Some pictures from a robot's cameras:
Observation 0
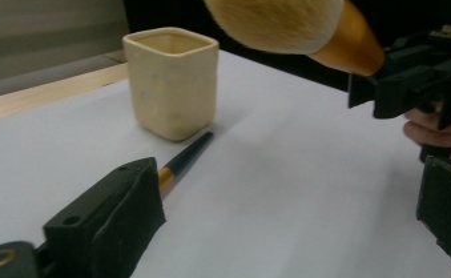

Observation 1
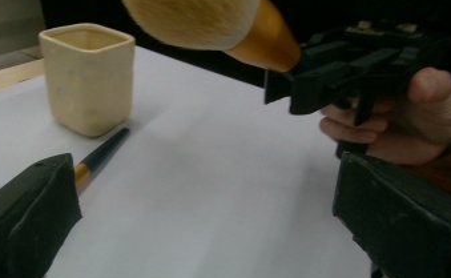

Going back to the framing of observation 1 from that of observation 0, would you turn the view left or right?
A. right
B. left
A

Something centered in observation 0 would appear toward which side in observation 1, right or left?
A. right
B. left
B

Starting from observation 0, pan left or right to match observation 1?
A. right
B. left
A

